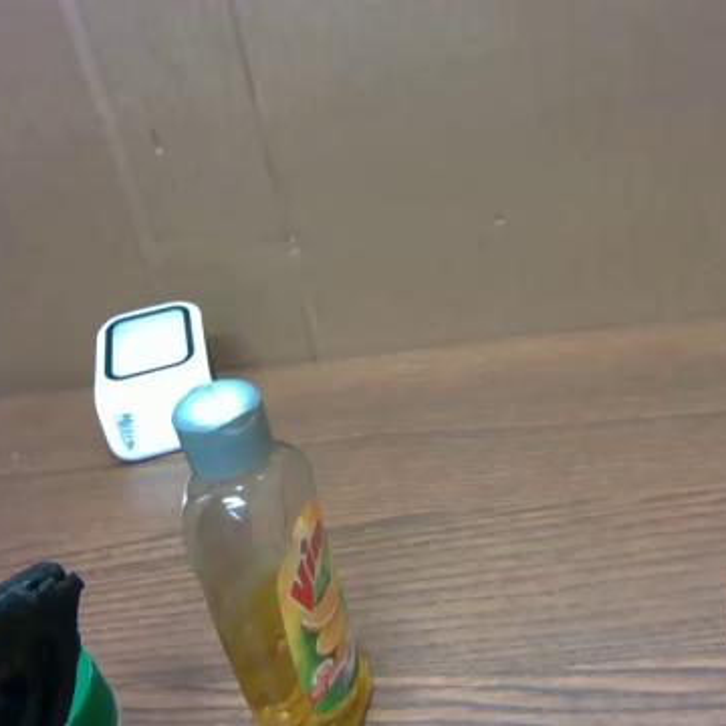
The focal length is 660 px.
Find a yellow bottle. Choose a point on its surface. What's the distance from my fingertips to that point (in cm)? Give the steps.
Where the fingertips would meet: at (422, 600), depth ≈ 9.5 cm
Yellow bottle: at (253, 513), depth ≈ 22.8 cm
Ahead = object depth − fingertip depth = 22.8 − 9.5 = 13.3 cm
Right of the fingertips ≈ -5.9 cm
Down from the fingertips ≈ 1.8 cm
Straight-line distance = √(ahead² + right² + down²) = √(13.3² + (-5.9)² + 1.8²) = 14.7 cm
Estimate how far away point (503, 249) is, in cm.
60.4
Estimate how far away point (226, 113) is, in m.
0.57
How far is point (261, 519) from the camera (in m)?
0.23
